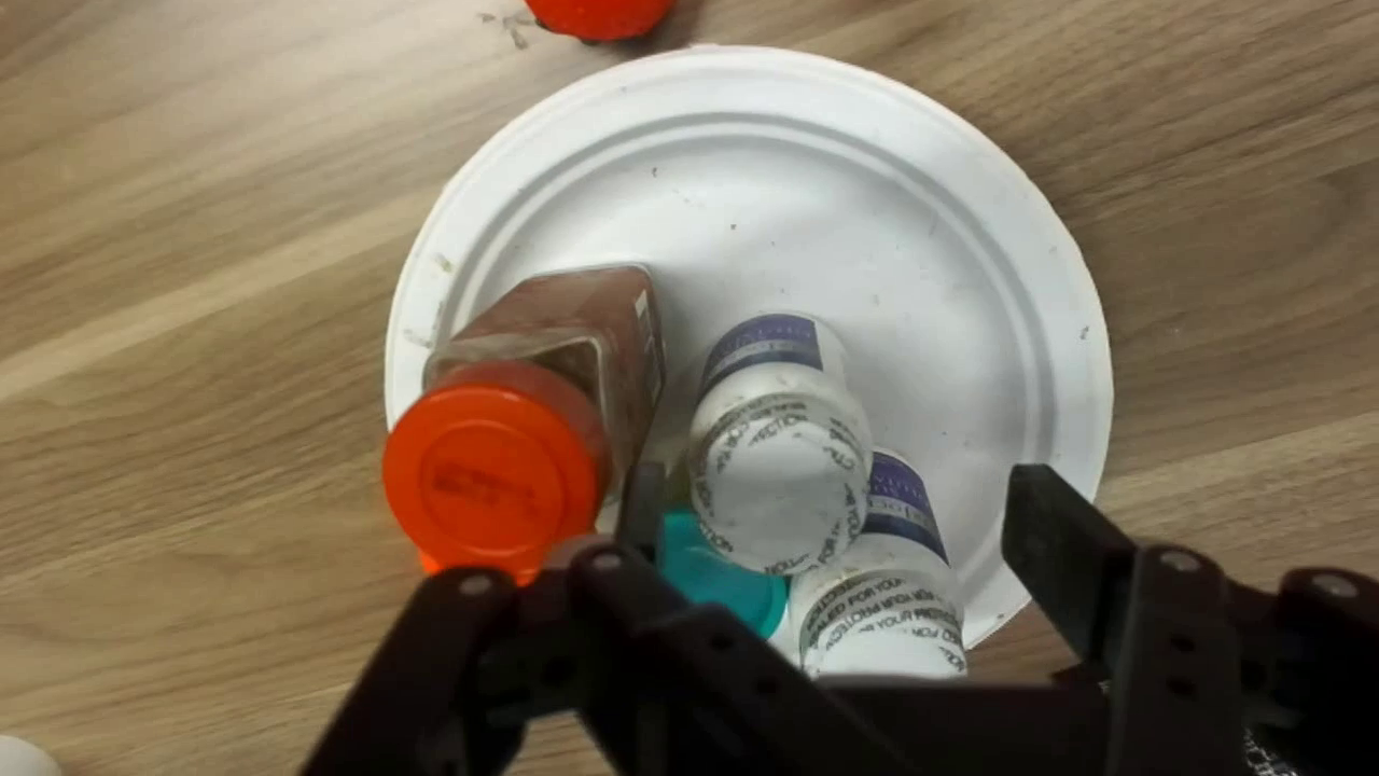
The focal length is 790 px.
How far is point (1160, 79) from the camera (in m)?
0.21
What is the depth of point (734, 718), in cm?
8.2
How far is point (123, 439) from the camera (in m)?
0.29
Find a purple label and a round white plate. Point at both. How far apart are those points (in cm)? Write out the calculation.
Purple label: at (772, 337), depth: about 21.1 cm
Round white plate: at (754, 168), depth: about 22.5 cm
Gap in the image plane: about 4.9 cm
Depth gap = 22.5 - 21.1 = 1.4 cm
Distance = sqrt(gap in the image plane^2 + depth gap^2) = sqrt(4.9^2 + 1.4^2) = 5.1 cm
